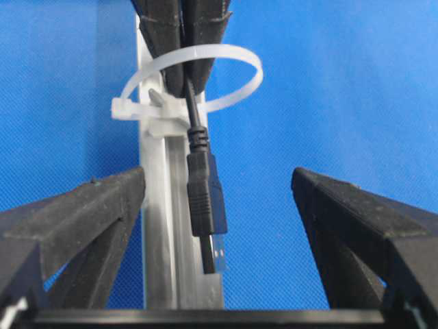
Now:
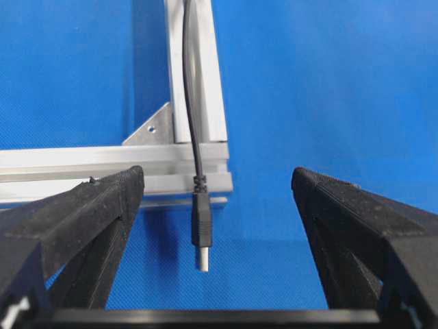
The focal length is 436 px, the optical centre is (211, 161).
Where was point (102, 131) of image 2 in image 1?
out of view
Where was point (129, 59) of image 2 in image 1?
hidden
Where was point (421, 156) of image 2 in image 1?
out of view
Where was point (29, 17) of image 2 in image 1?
out of view
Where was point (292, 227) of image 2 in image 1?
out of view
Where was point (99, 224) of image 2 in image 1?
on the gripper
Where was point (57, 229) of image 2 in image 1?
on the gripper
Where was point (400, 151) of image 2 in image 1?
out of view
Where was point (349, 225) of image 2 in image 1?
on the gripper
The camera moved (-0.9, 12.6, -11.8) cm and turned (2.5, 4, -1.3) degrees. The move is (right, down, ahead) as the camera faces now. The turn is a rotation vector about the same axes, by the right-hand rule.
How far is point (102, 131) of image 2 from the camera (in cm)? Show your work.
In image 1: out of view, so can't triangulate
Depth by eye ≈ 26.7 cm
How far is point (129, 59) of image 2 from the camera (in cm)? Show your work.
In image 1: hidden, so can't triangulate
Depth by eye ≈ 29.2 cm
